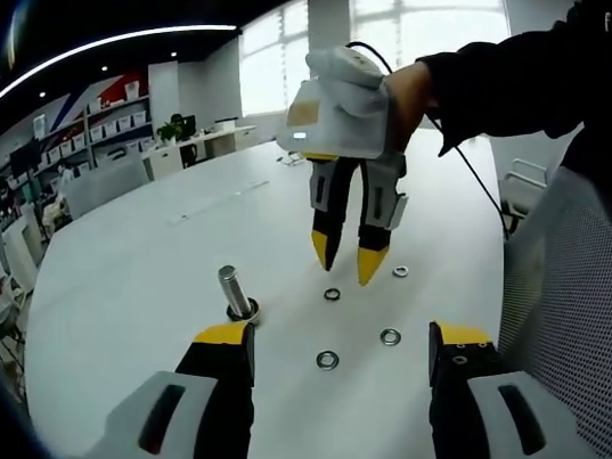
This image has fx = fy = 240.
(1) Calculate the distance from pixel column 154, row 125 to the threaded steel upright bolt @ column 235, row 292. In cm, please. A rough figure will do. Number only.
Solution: 551
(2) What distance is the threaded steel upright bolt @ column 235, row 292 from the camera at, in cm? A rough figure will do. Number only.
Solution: 21
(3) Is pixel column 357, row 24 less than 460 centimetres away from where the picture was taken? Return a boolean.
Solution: true
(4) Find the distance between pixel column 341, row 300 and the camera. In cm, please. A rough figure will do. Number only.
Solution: 25
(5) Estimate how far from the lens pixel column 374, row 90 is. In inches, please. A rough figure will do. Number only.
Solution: 5
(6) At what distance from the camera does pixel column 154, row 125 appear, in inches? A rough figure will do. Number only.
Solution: 161
